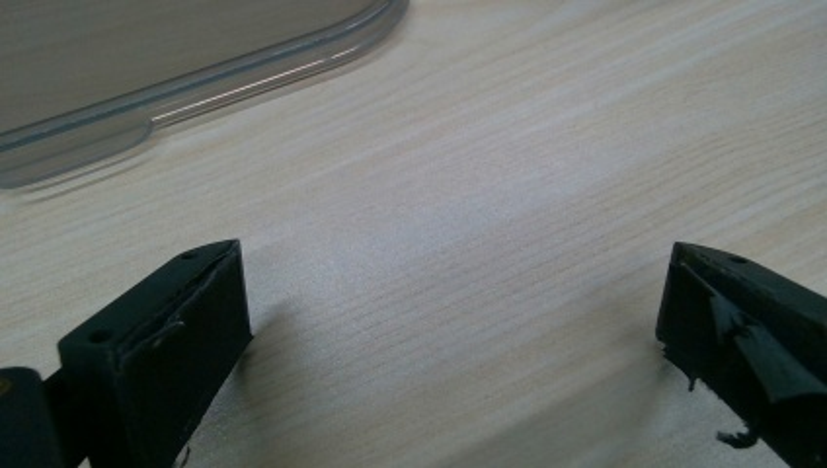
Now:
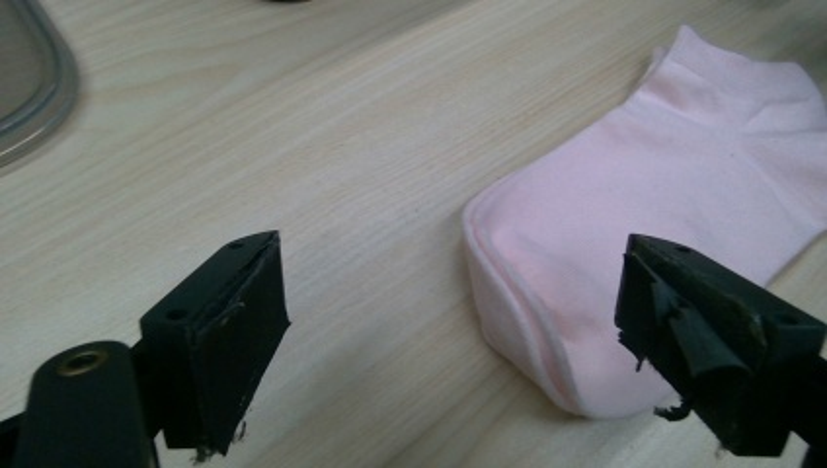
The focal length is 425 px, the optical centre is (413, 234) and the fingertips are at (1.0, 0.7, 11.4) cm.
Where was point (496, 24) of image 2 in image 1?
out of view
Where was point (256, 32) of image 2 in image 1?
out of view
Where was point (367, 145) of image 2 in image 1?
[736, 94]
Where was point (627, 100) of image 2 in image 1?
out of view
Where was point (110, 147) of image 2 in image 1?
[441, 59]
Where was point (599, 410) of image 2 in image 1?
out of view
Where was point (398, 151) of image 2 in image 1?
[778, 104]
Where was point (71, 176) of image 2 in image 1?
[406, 83]
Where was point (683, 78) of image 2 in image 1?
out of view
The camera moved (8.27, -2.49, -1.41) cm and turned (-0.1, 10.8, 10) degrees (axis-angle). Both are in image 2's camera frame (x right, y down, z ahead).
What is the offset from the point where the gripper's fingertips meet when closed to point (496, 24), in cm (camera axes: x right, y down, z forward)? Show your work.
Match in image 1: out of view, so can't triangulate
Estimated depth ≈ 20.0 cm
Right of the camera = (x - centre x) × depth / focal length = (496 - 413) × 20.0 / 425 = 3.9 cm
Down from the camera = (y - centre y) × depth / focal length = (24 - 234) × 20.0 / 425 = -9.9 cm
From the fingertips = (right, down, depth) - fingertips = (3.9, -9.9, 20.0) - (1.0, 0.7, 11.4) = (2.9, -10.6, 8.6) cm
Between the fingers? no
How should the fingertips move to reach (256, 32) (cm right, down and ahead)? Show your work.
Match in image 1: out of view, so can't triangulate
Estimated depth ≈ 18.5 cm
Right of the camera = (x - centre x) × depth / focal length = (256 - 413) × 18.5 / 425 = -6.8 cm
Down from the camera = (y - centre y) × depth / focal length = (32 - 234) × 18.5 / 425 = -8.8 cm
From the fingertips = (right, down, depth) - fingertips = (-6.8, -8.8, 18.5) - (1.0, 0.7, 11.4) = (-7.8, -9.5, 7.1) cm
Between the fingers? no
